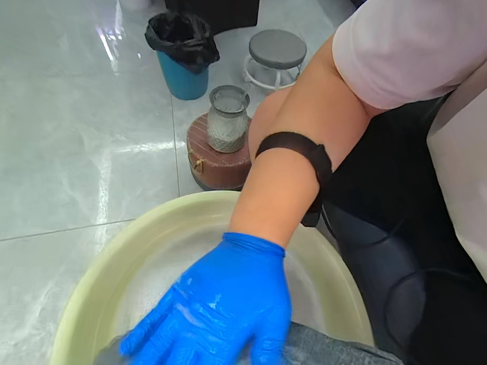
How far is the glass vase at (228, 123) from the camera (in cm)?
76.8
